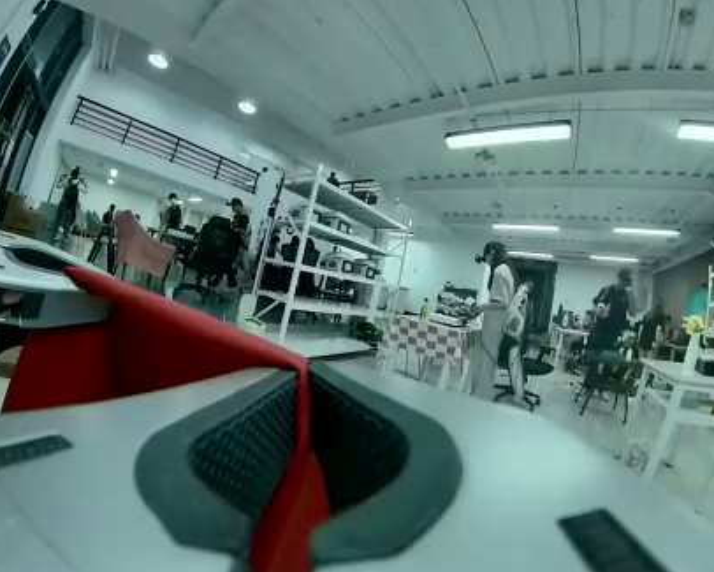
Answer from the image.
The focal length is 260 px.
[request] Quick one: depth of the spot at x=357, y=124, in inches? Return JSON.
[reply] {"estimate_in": 111.9}
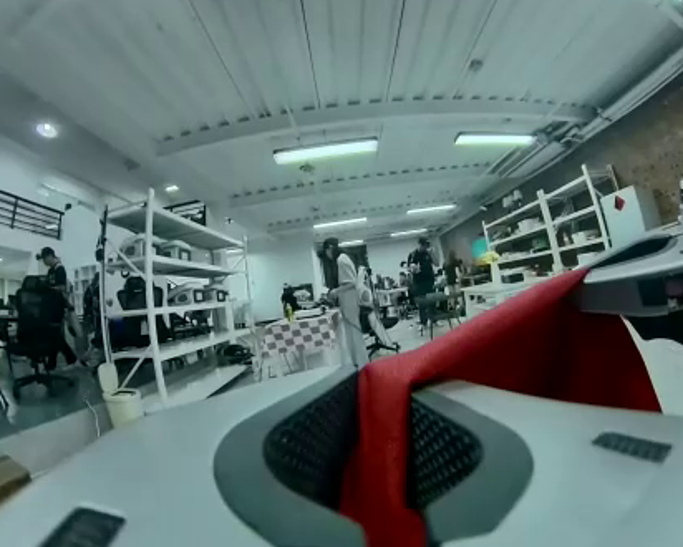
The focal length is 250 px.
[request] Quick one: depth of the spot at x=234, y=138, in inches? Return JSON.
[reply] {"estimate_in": 95.0}
